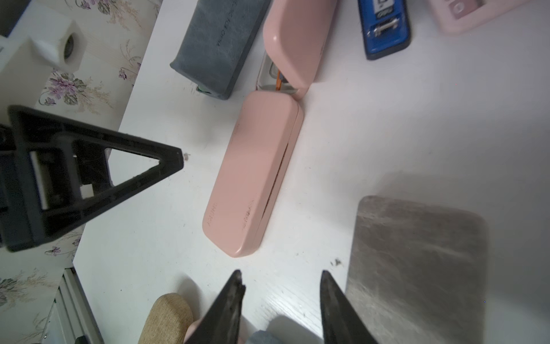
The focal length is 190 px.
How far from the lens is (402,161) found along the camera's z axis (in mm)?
153

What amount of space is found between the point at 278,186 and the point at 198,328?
0.145 metres

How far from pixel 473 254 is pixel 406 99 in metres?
0.113

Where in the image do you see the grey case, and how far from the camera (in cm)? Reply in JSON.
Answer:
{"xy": [417, 263], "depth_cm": 11.0}

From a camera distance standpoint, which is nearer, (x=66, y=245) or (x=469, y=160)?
(x=469, y=160)

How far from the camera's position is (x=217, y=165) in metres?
0.261

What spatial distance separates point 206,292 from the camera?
0.230 metres

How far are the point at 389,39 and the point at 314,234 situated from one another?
170mm

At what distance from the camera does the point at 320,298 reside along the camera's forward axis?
0.301 ft

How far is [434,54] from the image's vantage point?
15.6 centimetres

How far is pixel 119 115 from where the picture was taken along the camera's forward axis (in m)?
0.519

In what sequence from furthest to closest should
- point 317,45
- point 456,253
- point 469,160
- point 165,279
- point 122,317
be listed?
point 122,317 > point 165,279 > point 317,45 > point 469,160 > point 456,253

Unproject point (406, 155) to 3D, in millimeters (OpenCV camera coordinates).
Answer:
(104, -11, 152)

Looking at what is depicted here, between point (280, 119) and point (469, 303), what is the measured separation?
169 millimetres

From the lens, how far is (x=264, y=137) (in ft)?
0.633

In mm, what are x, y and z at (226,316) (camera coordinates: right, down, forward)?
(-17, 48, 69)

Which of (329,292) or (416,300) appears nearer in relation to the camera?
(329,292)

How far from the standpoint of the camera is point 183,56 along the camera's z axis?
21.0 cm
